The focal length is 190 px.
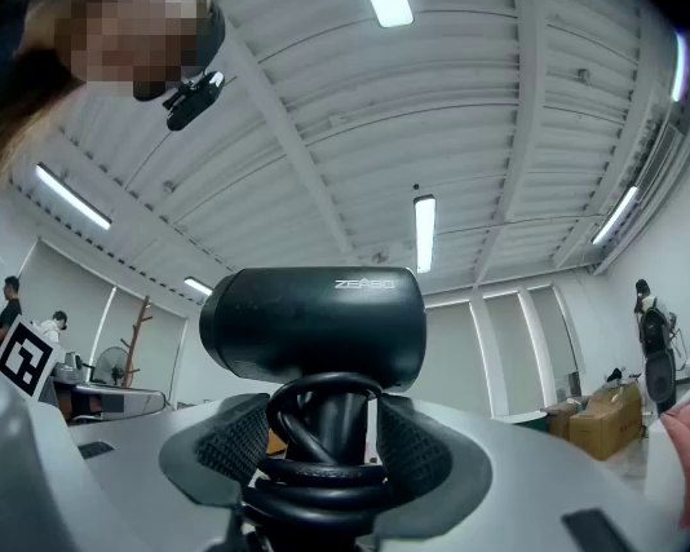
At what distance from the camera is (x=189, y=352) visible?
3.820m

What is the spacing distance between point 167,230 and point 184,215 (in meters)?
0.433

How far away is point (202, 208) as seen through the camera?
2.047 m

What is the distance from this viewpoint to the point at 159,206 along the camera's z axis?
185.0 cm

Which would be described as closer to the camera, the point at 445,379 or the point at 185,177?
the point at 185,177

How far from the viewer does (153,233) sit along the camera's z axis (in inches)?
78.21

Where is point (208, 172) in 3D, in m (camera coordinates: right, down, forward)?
(-1.411, -1.153, 1.692)

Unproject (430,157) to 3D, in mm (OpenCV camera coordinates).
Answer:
(897, -1221, 1830)

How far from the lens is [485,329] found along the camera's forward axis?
11.046 feet

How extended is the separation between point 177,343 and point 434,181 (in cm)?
610.1

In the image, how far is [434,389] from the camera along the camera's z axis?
3160 mm

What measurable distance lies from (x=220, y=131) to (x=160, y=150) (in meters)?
0.737

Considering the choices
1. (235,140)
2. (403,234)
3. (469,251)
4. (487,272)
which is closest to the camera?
(235,140)

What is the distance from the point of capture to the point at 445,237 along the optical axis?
9.295 feet

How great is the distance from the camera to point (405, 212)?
244.4 centimetres

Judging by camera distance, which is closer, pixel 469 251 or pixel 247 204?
pixel 247 204

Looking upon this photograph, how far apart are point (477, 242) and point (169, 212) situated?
4571 millimetres

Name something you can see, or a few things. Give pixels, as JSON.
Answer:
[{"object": "hair dryer", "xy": [312, 326]}]
